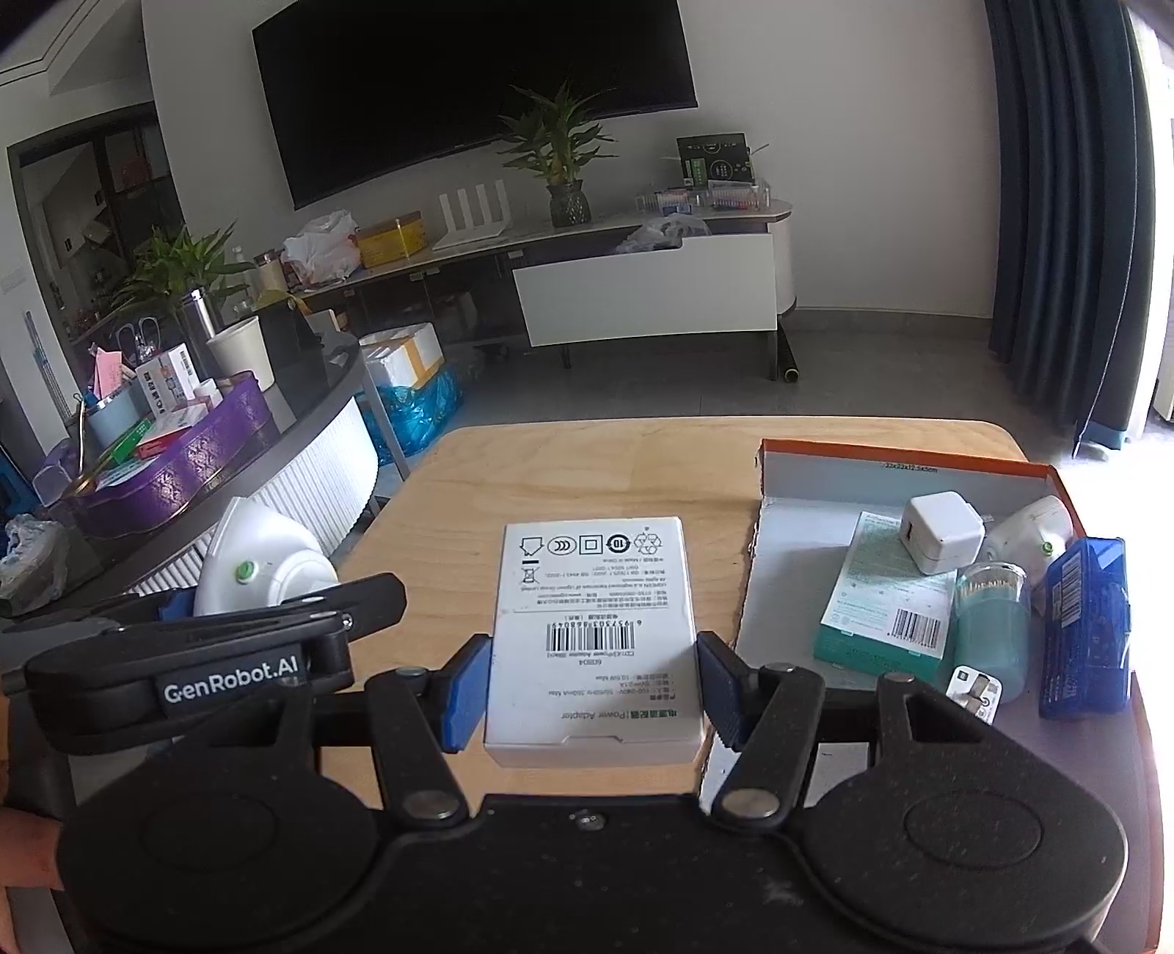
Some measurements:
Tell me how wide the white power adapter box at pixel <593, 677> is.
=> approximately 4.8 cm
Ranking the white power adapter box at pixel <593, 677> and the teal carton at pixel <886, 617> by distance from the camera, which comes out farther?
=> the teal carton
